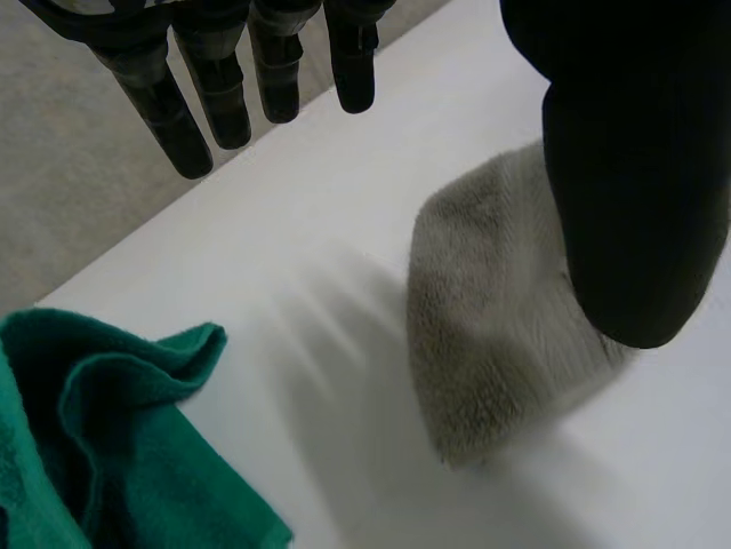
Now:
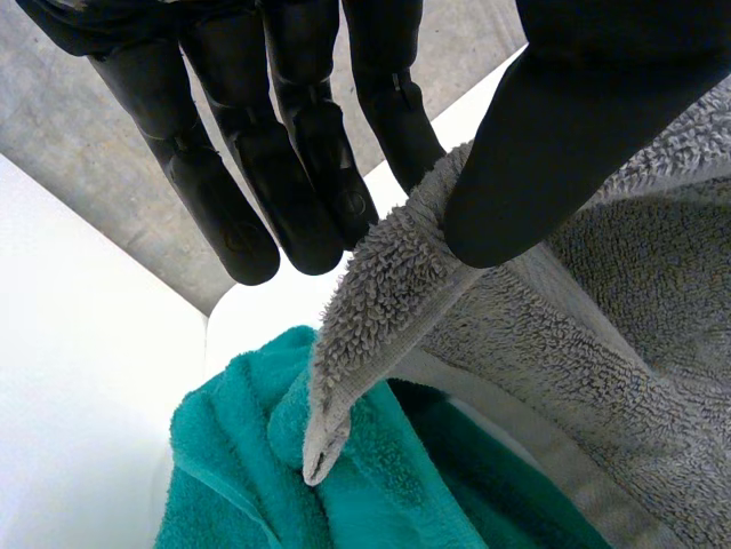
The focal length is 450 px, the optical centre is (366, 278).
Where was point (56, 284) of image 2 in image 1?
out of view
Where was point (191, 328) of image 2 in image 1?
out of view
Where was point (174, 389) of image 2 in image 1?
out of view
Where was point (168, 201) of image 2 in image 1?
out of view
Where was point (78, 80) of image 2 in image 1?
out of view
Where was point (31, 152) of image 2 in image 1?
out of view
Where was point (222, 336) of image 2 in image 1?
hidden
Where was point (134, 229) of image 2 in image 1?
out of view
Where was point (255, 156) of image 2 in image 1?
moved
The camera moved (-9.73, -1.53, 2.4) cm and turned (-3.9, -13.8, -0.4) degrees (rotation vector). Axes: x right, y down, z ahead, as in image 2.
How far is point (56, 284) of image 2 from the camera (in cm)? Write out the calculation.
In image 1: out of view, so can't triangulate
Depth by eye ~ 43.0 cm
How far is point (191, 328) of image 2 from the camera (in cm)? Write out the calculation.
In image 1: out of view, so can't triangulate
Depth by eye ~ 57.9 cm
